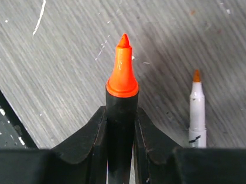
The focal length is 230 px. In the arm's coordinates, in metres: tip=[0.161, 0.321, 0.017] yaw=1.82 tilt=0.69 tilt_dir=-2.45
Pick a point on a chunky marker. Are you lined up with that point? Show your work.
Chunky marker: pixel (120, 134)
Where the gripper would land, going straight down: (124, 107)
Gap right in the picture ≈ 0.010 m
Gap up in the picture ≈ 0.000 m
Picture right, in the arm's axes = (cos(yaw), sin(yaw)) = (cos(1.82), sin(1.82)) = (-0.247, 0.969)
Picture up, in the arm's axes = (-sin(yaw), cos(yaw)) = (-0.969, -0.247)
Move = gap right * picture right + gap up * picture up = 0.010 * (-0.247, 0.969) + 0.000 * (-0.969, -0.247) = (-0.002, 0.010) m
New position = tip + move = (0.161, 0.321) + (-0.002, 0.010) = (0.159, 0.331) m
Distance to move = sqrt((-0.002)^2 + 0.010^2) = 0.010 m
Lined up (within 0.02 m)? 0.010 < 0.02, so yes
